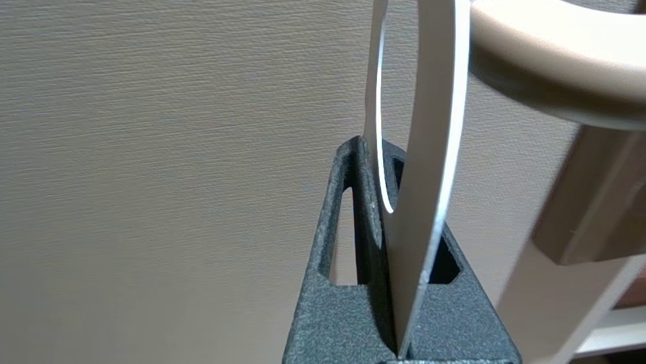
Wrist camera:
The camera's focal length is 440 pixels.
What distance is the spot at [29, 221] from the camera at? It's roughly 15.3 cm from the lens.
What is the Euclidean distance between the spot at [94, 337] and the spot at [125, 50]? Approximately 15.0 cm.
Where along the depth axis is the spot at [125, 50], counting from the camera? Its depth is about 11.9 cm.
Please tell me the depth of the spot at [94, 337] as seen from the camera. Depth: 20.7 cm.
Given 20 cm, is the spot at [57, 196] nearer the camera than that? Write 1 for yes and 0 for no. 1
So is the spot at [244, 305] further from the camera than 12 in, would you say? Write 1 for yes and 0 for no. 0
